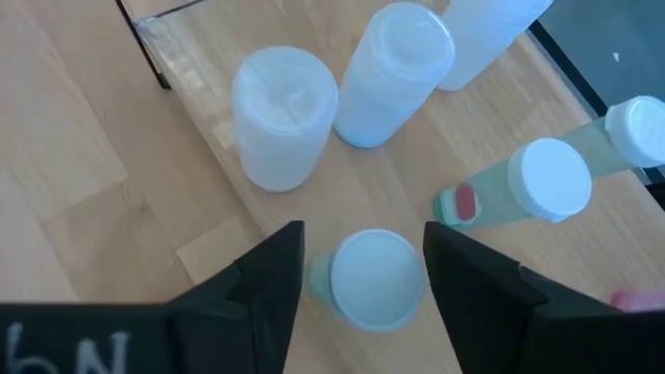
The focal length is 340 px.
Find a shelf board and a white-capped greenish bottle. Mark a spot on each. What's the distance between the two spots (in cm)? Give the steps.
Shelf board: at (404, 182), depth ≈ 16.4 cm
White-capped greenish bottle: at (366, 281), depth ≈ 8.8 cm
Offset in the image plane ≈ 3.8 cm
Depth offset = 16.4 - 8.8 = 7.6 cm
Distance = √(offset in the image plane² + depth offset²) = √(3.8² + 7.6²) = 8.5 cm
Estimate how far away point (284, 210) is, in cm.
14.8
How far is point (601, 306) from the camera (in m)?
0.061
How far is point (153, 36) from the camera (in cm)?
15.7
